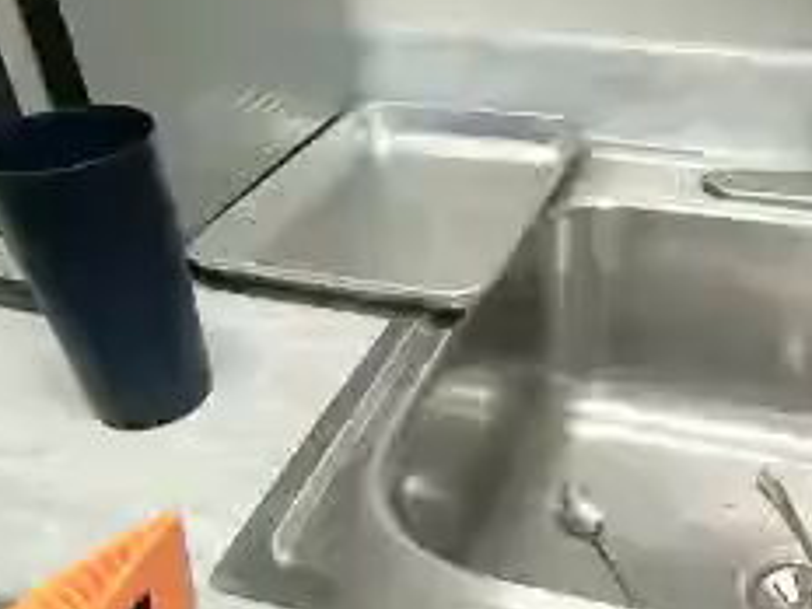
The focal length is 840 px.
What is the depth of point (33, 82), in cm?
46.4
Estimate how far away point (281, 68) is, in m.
0.69
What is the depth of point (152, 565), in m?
0.17
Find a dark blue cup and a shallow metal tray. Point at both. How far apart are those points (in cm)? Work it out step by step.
Dark blue cup: at (71, 183), depth ≈ 39.1 cm
Shallow metal tray: at (404, 204), depth ≈ 70.9 cm
Gap in the image plane ≈ 12.2 cm
Depth gap = 70.9 − 39.1 = 31.8 cm
Total distance = √(gap in the image plane² + depth gap²) = √(12.2² + 31.8²) = 34.1 cm
